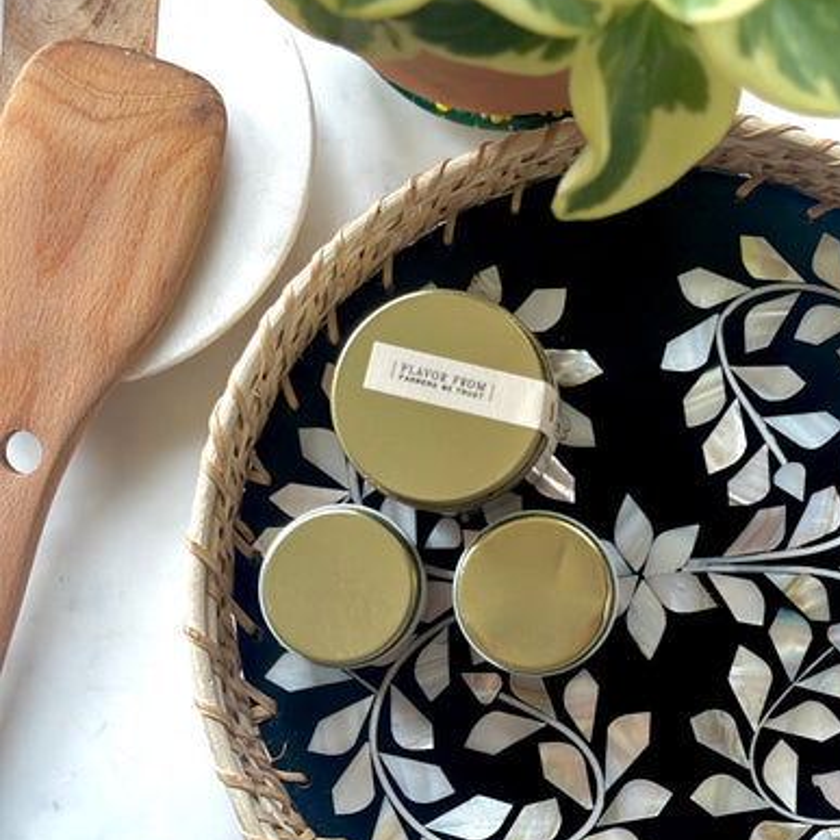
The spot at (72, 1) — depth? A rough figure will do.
~78 centimetres
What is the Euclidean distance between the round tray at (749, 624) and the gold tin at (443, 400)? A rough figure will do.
~14 centimetres
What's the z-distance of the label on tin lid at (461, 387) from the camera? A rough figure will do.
~67 centimetres
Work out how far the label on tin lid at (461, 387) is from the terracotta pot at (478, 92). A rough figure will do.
~10 centimetres
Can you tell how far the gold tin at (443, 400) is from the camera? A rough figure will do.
~67 centimetres
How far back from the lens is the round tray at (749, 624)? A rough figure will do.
~72 centimetres
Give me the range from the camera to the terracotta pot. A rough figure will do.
~65 centimetres
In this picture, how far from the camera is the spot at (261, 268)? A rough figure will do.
~76 centimetres
